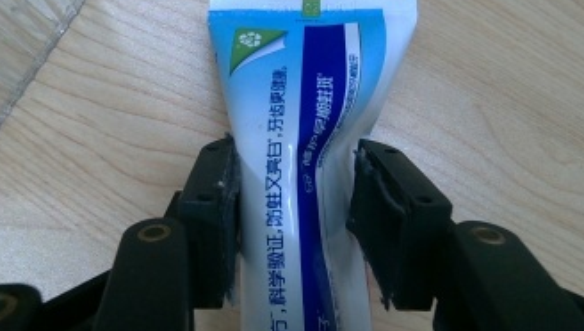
Operator: Estimate the distance between the camera and the surface at (353, 8). Report lengths in centimetres. A rough figure will do.
Robot: 11 centimeters
Operator: So which is further, the surface at (419, 198) or the surface at (492, 93)?
Robot: The surface at (492, 93)
Operator: What depth does the camera see the toothpaste tube at (303, 166) at in centimetres? A rough figure will do.
Robot: 9 centimeters
